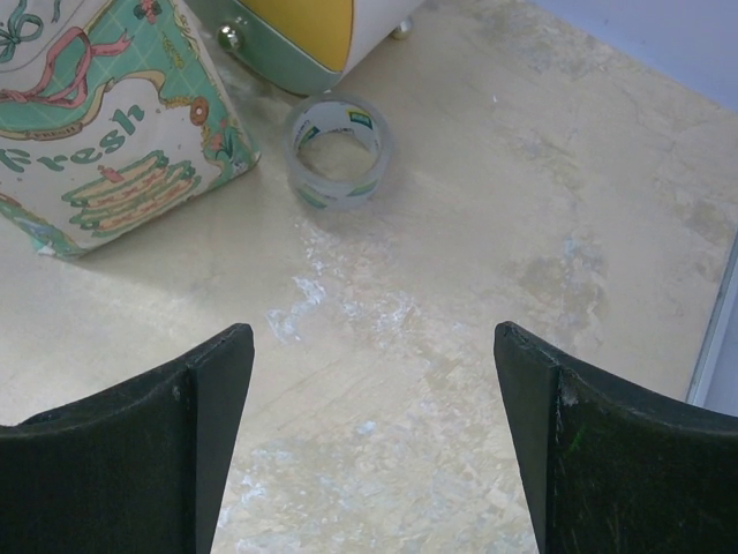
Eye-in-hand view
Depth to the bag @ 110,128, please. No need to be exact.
approximately 25 cm
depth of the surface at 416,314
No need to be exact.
approximately 40 cm
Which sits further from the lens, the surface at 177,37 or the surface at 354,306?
the surface at 354,306
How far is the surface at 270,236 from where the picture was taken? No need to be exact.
approximately 41 cm
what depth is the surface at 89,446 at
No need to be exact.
approximately 7 cm
